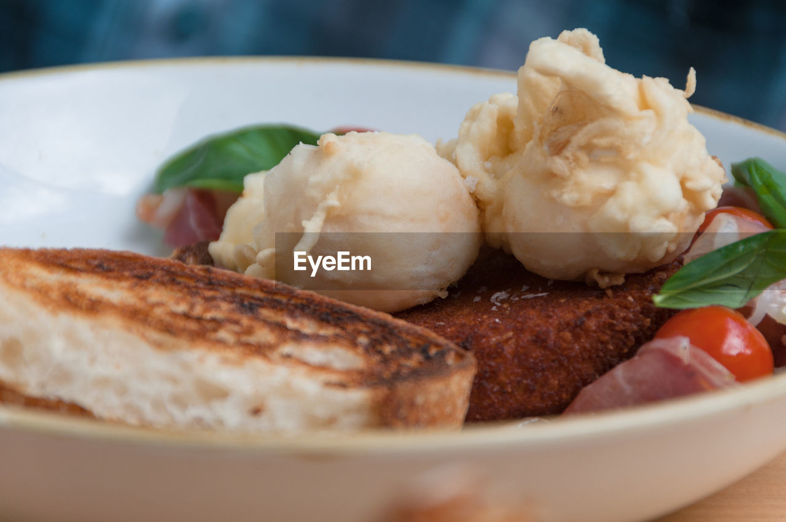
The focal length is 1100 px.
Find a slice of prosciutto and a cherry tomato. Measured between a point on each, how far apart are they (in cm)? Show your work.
Slice of prosciutto: pixel (654, 378), depth ≈ 23.9 cm
Cherry tomato: pixel (724, 340), depth ≈ 24.7 cm
Difference in the image plane ≈ 1.9 cm
Depth difference = 24.7 − 23.9 = 0.8 cm
Distance = √(difference in the image plane² + depth difference²) = √(1.9² + 0.8²) = 2.1 cm
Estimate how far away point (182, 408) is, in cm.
21.3
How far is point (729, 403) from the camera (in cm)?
19.3
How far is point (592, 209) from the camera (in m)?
0.252
